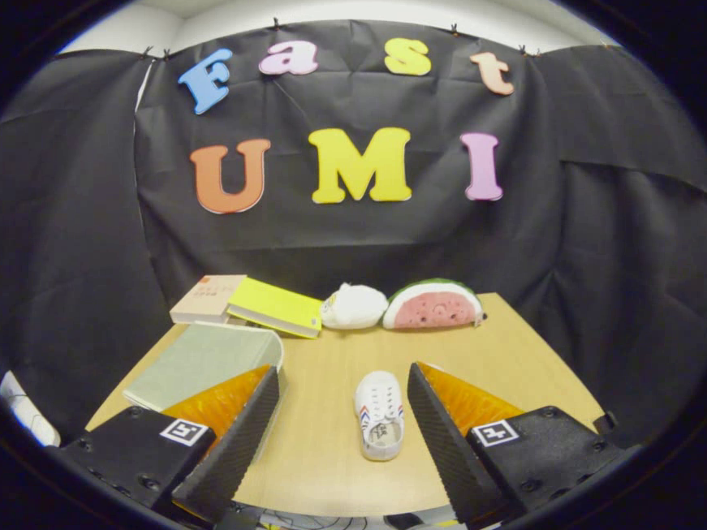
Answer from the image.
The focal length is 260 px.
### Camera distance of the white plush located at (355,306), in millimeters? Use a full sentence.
From the viewpoint of this photo, the white plush located at (355,306) is 685 millimeters away.

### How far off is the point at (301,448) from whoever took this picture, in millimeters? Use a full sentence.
The camera sees the point at (301,448) at a depth of 320 millimeters.

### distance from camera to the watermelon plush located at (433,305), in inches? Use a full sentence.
The depth of the watermelon plush located at (433,305) is 26.5 inches.

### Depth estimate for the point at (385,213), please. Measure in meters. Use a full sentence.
Measured from the camera, the point at (385,213) is 0.881 meters away.

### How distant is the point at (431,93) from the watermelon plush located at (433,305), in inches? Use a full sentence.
The direct distance between the watermelon plush located at (433,305) and the point at (431,93) works out to 34.3 inches.

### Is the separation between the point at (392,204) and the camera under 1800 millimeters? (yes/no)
yes

